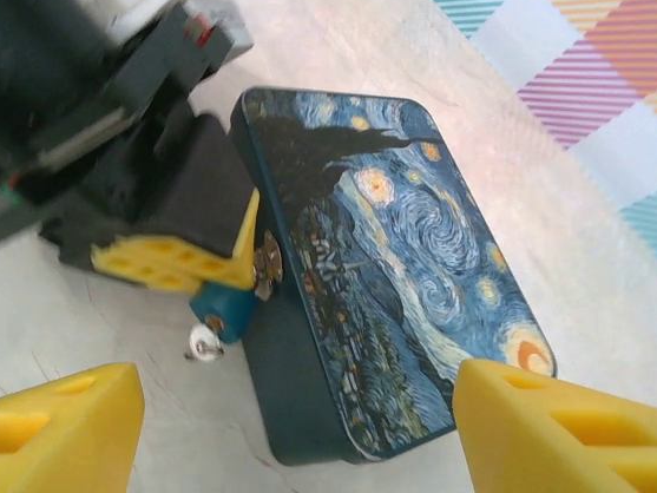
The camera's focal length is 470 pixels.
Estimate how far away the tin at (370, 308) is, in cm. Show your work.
Actual span ≈ 17.4 cm
Endpoints: (272, 88), (429, 440)
Span in pixels = sqrt((429 - 272)^2 + (440 - 88)^2) = 385 px
Distance = focal length * actual span / span in pixels = 470 * 17.4 / 385 = 21.2 cm
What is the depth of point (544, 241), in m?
0.405
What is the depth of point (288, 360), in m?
0.198
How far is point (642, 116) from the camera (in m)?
0.469
